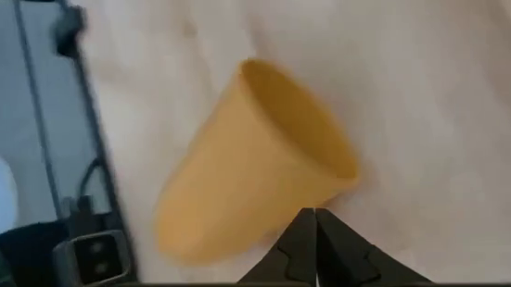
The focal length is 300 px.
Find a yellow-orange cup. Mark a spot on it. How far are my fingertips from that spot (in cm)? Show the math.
Where the fingertips would meet: at (317, 219), depth ~ 10.9 cm
Yellow-orange cup: at (246, 167), depth ~ 13.9 cm
Forward = object depth - fingertip depth = 13.9 - 10.9 = 3.0 cm
Right of the fingertips ~ -3.0 cm
Down from the fingertips ~ -1.9 cm
Total distance = sqrt(forward**2 + right**2 + down**2) = sqrt(3.0**2 + (-3.0)**2 + (-1.9)**2) = 4.6 cm
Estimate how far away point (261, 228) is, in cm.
16.0
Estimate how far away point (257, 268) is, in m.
0.064
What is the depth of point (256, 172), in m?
0.137
